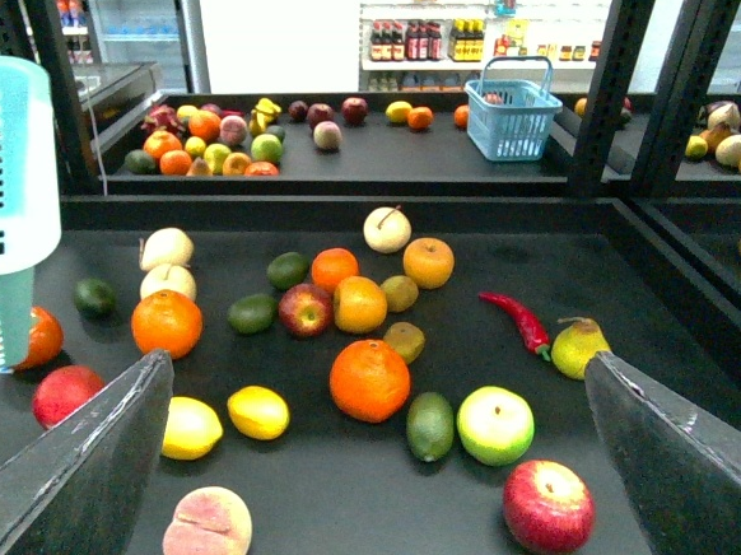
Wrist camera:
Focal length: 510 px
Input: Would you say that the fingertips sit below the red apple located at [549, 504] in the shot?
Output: no
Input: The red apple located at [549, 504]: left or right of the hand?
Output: right
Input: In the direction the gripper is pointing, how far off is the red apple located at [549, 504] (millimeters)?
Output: 203
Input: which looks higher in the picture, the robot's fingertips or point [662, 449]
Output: the robot's fingertips
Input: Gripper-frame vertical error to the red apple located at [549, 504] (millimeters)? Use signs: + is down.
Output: 349
